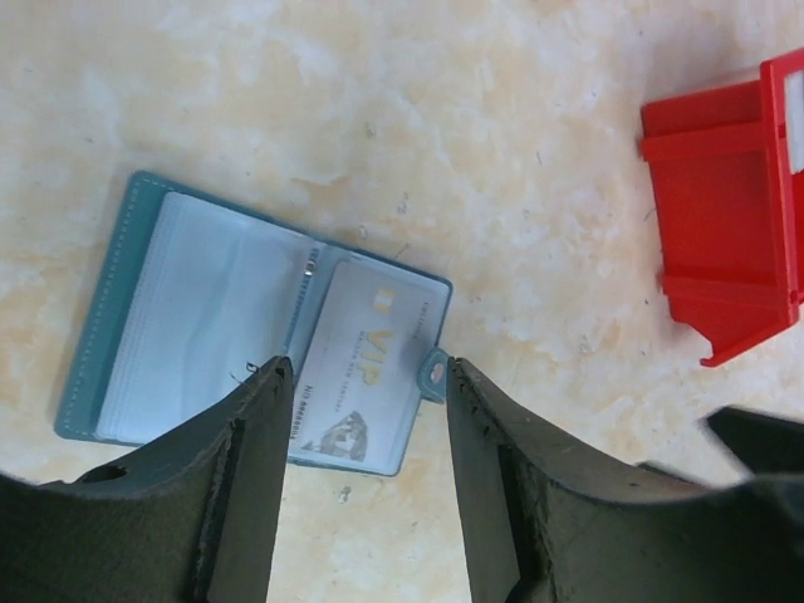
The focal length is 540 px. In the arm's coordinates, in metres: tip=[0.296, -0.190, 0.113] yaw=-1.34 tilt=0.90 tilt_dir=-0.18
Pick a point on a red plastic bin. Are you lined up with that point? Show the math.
Red plastic bin: at (771, 231)
Spot straight below the gripper: (272, 333)
Offset right in the image ≈ 0.254 m
Offset up in the image ≈ 0.048 m
Image right, in the arm's axes = (cos(yaw), sin(yaw)) = (cos(-1.34), sin(-1.34)) = (0.229, -0.973)
Image up, in the arm's axes = (-sin(yaw), cos(yaw)) = (0.973, 0.229)
Move = offset right × image right + offset up × image up = 0.254 × (0.229, -0.973) + 0.048 × (0.973, 0.229) = (0.105, -0.236) m
New position = tip + move = (0.296, -0.190) + (0.105, -0.236) = (0.401, -0.426) m
Length of the move = √(0.105² + (-0.236)²) = 0.258 m
Lined up (within 0.02 m)? 0.258 ≥ 0.02, so no
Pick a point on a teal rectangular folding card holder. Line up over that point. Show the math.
Teal rectangular folding card holder: at (228, 292)
Spot straight below the gripper: (272, 333)
Offset right in the image ≈ -0.019 m
Offset up in the image ≈ 0.018 m
Image right, in the arm's axes = (cos(yaw), sin(yaw)) = (cos(-1.34), sin(-1.34)) = (0.229, -0.973)
Image up, in the arm's axes = (-sin(yaw), cos(yaw)) = (0.973, 0.229)
Move = offset right × image right + offset up × image up = -0.019 × (0.229, -0.973) + 0.018 × (0.973, 0.229) = (0.013, 0.023) m
New position = tip + move = (0.296, -0.190) + (0.013, 0.023) = (0.309, -0.167) m
Length of the move = √(0.013² + 0.023²) = 0.026 m
Lined up already (within 0.02 m)? 0.026 ≥ 0.02, so no
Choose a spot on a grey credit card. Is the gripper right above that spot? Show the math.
Grey credit card: at (380, 319)
Spot straight below the gripper: (272, 333)
Offset right in the image ≈ 0.052 m
Offset up in the image ≈ 0.003 m
Image right, in the arm's axes = (cos(yaw), sin(yaw)) = (cos(-1.34), sin(-1.34)) = (0.229, -0.973)
Image up, in the arm's axes = (-sin(yaw), cos(yaw)) = (0.973, 0.229)
Move = offset right × image right + offset up × image up = 0.052 × (0.229, -0.973) + 0.003 × (0.973, 0.229) = (0.015, -0.050) m
New position = tip + move = (0.296, -0.190) + (0.015, -0.050) = (0.311, -0.240) m
Length of the move = √(0.015² + (-0.050)²) = 0.052 m
Lined up (within 0.02 m)? 0.052 ≥ 0.02, so no
